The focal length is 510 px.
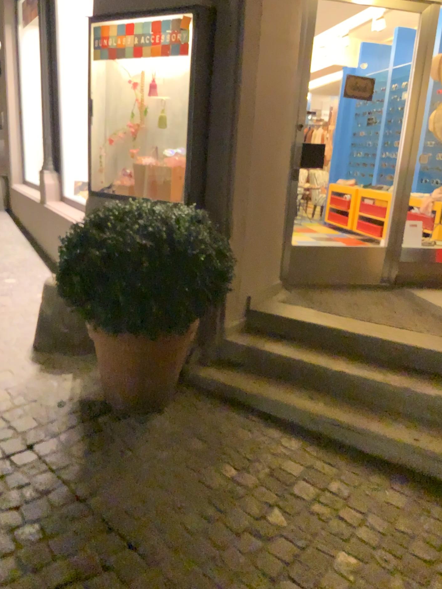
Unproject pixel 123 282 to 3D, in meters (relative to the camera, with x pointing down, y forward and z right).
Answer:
(-0.05, 2.06, -0.40)

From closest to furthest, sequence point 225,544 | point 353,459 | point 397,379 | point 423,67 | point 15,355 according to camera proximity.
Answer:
point 225,544, point 353,459, point 397,379, point 15,355, point 423,67

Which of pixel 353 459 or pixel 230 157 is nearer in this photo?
pixel 353 459

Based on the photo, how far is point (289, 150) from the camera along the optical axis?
3130 mm

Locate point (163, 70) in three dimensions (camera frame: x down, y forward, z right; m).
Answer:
(-1.22, 2.74, -0.31)

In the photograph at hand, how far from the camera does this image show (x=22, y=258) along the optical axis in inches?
184

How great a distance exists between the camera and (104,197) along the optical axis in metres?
3.00

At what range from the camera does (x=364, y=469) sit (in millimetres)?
2271

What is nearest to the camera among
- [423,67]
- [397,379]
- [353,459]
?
[353,459]

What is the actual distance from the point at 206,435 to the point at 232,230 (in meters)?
1.12

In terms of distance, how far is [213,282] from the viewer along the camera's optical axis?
7.54 ft

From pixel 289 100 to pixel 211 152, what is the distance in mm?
705

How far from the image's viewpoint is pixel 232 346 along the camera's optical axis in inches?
118

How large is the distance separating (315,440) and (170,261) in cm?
112

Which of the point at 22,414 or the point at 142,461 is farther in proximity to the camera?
the point at 22,414

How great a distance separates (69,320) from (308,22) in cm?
244

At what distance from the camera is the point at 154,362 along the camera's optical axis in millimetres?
2381

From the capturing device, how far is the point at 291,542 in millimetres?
1796

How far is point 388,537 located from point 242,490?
566 millimetres

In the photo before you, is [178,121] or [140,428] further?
[178,121]

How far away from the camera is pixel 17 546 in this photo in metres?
1.66

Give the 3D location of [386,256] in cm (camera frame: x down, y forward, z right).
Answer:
(-30, 400, 131)

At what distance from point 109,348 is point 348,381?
4.05 ft
